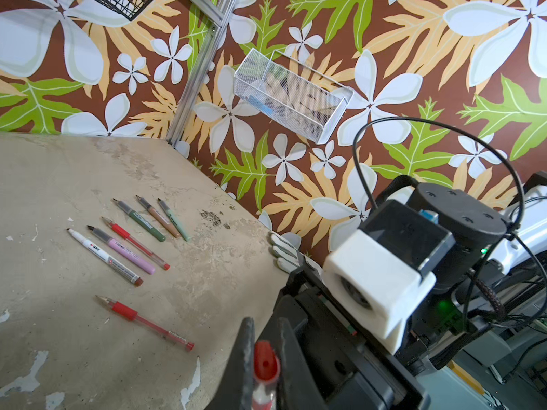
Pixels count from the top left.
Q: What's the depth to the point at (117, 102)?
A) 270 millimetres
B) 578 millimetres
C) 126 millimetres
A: B)
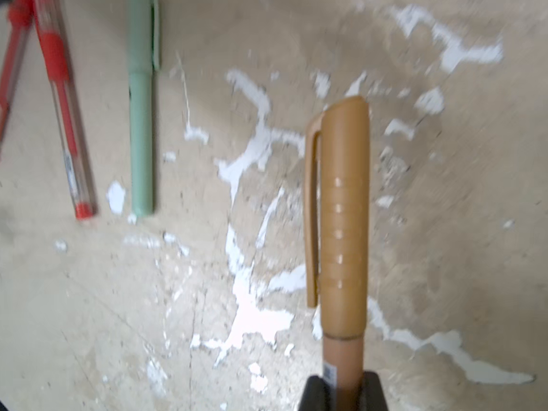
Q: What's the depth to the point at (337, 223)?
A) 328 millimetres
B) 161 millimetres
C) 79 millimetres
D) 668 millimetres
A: C)
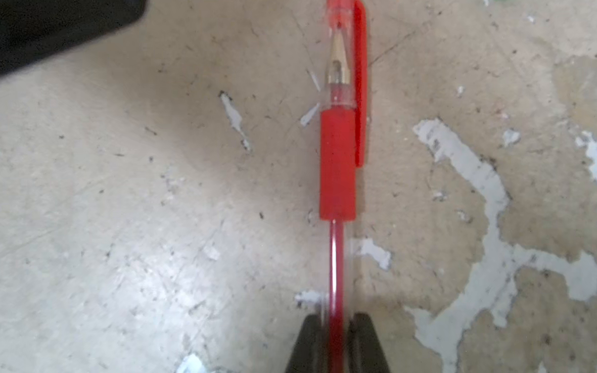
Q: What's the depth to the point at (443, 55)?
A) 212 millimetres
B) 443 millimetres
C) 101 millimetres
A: C)
